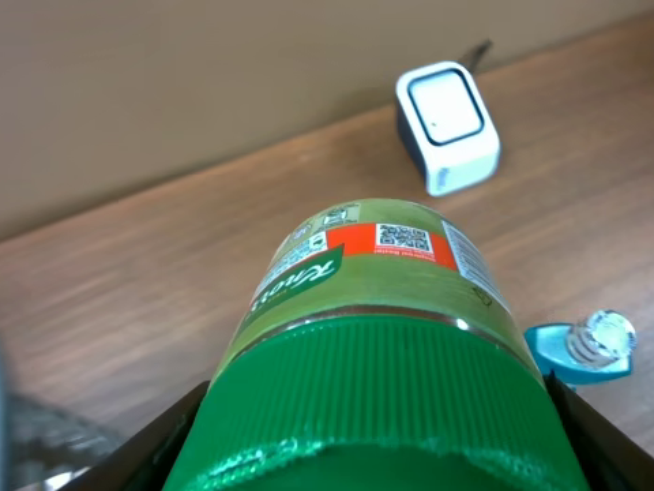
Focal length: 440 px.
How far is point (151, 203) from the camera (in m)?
0.52
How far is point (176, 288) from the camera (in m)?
0.47
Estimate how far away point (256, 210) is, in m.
0.51
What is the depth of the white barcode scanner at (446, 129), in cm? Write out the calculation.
True span ≈ 14.2 cm
Edge pixels: (419, 68), (470, 184)
Span in the image = √((470 − 419)² + (184 − 68)²) = 127 px
Distance = focal length × true span / span in the image = 440 × 14.2 / 127 = 49.2 cm
